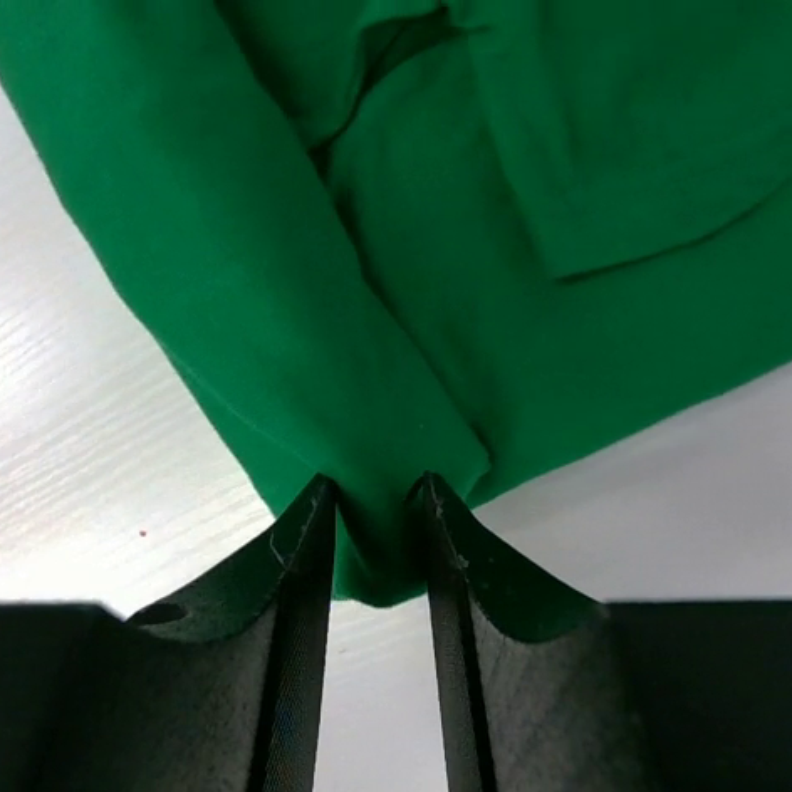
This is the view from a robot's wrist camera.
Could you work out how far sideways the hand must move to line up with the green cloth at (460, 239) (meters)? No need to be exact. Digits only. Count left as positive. -0.02
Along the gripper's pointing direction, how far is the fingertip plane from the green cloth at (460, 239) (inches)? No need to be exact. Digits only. 3
